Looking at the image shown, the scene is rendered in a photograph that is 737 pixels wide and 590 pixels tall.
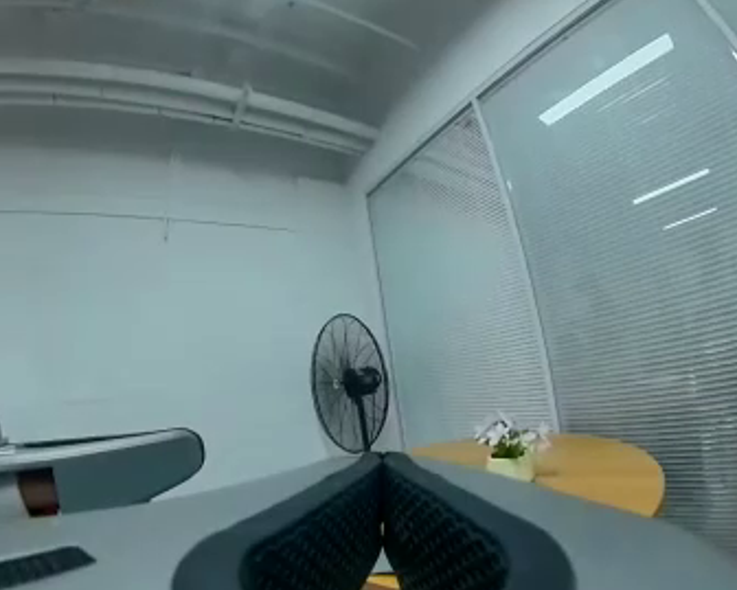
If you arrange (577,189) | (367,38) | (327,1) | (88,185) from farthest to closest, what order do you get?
1. (367,38)
2. (327,1)
3. (88,185)
4. (577,189)

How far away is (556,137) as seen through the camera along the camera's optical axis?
1.23 metres

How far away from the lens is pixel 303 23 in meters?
2.12

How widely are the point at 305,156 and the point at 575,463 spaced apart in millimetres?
2708

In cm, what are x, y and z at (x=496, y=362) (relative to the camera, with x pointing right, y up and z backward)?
(60.5, -32.4, -148.5)

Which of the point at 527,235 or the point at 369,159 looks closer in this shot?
the point at 527,235

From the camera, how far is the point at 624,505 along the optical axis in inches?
19.38

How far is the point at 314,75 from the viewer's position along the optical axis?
252.2cm

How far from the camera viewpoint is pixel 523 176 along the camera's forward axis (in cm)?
137.8

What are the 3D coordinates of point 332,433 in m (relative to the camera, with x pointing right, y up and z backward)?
(-0.202, -0.761, -1.747)

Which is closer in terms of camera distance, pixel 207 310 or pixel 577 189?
pixel 577 189

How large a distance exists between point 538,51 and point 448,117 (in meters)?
0.62

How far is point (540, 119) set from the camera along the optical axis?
1282mm

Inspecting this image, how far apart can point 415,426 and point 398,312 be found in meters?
0.73

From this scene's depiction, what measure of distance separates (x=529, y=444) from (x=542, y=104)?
1406 millimetres

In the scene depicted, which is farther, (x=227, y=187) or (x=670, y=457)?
(x=227, y=187)

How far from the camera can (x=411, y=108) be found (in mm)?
2037

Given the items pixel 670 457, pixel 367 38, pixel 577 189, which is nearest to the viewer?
pixel 670 457

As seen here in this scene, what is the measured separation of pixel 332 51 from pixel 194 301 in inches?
86.68

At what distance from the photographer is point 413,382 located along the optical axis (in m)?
1.99

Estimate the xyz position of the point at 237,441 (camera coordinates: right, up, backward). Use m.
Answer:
(-0.768, -0.862, -1.793)

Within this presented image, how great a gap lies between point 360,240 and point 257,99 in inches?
48.15

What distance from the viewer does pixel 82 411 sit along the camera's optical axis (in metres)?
1.43
